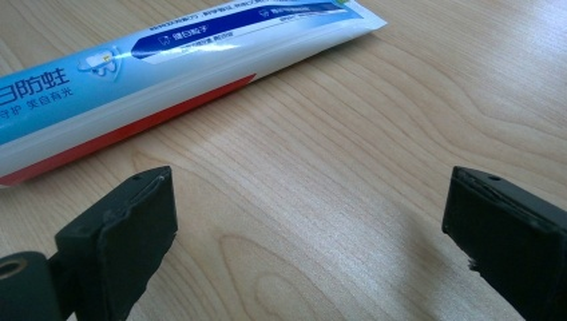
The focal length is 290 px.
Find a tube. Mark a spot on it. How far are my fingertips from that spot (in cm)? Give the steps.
Where the fingertips would meet: at (305, 177), depth ≈ 11.2 cm
Tube: at (166, 54), depth ≈ 11.7 cm
Ahead = object depth - fingertip depth = 11.7 - 11.2 = 0.5 cm
Right of the fingertips ≈ -5.6 cm
Down from the fingertips ≈ -4.9 cm
Distance = √(ahead² + right² + down²) = √(0.5² + (-5.6)² + (-4.9)²) = 7.5 cm
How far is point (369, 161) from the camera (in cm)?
12.4
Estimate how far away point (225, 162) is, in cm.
12.6
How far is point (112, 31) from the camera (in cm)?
17.4
